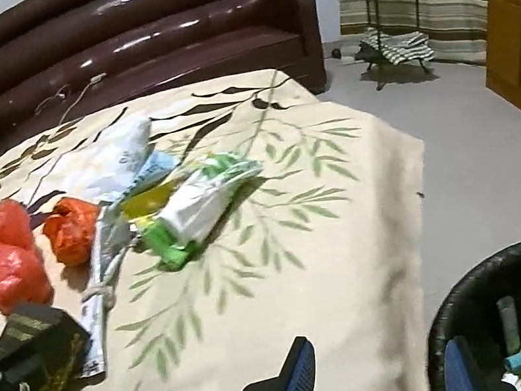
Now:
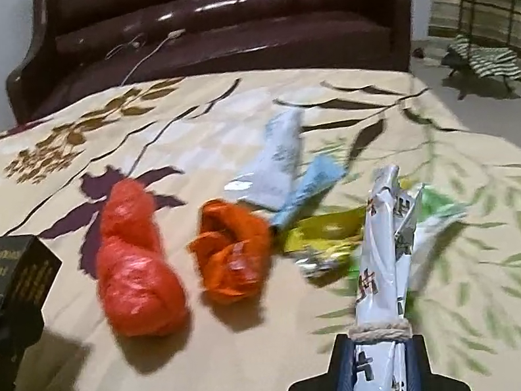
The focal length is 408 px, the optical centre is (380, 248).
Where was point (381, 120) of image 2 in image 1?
[229, 114]
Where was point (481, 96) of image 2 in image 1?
[400, 83]
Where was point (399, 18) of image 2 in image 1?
[305, 22]
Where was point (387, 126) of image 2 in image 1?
[232, 116]
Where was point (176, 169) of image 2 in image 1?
[60, 191]
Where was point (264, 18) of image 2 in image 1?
[178, 48]
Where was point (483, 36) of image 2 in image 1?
[393, 25]
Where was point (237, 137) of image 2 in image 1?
[106, 154]
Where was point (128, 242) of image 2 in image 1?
[4, 243]
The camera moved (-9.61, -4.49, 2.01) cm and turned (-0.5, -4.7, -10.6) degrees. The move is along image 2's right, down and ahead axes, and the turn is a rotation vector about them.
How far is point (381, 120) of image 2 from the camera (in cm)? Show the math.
In image 1: (229, 114)
Lens distortion: too large to triangulate
Depth ≈ 37.2 cm
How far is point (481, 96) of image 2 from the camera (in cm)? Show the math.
In image 1: (400, 83)
Lens distortion: too large to triangulate
Depth ≈ 191.2 cm
